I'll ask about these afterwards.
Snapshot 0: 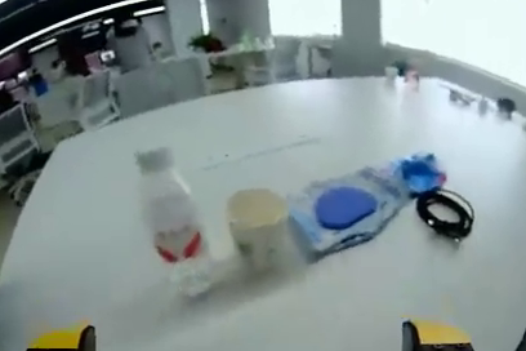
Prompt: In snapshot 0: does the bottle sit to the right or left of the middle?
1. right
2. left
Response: 2

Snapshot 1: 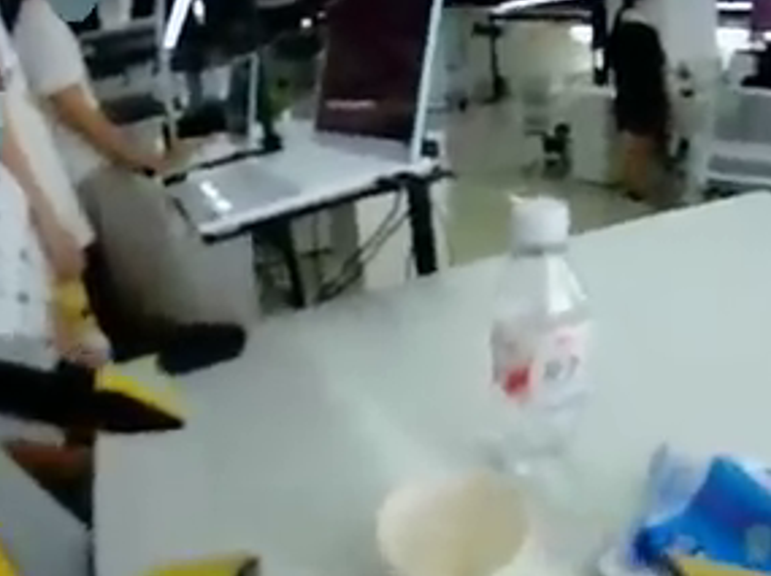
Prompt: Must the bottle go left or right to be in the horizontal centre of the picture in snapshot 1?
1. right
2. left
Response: 2

